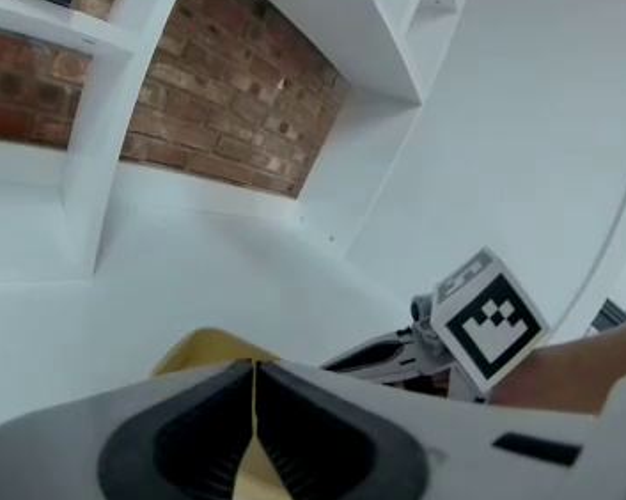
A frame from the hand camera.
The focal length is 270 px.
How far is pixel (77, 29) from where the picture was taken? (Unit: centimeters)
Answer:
It's roughly 11 centimeters from the lens.
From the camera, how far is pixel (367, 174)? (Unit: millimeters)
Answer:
Maybe 805 millimeters.
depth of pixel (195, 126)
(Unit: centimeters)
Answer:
The depth is 56 centimeters.
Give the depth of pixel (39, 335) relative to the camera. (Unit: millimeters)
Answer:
The depth is 155 millimeters.
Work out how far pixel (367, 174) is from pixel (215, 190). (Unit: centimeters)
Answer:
Roughly 46 centimeters.
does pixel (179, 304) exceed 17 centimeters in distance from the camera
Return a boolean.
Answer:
True
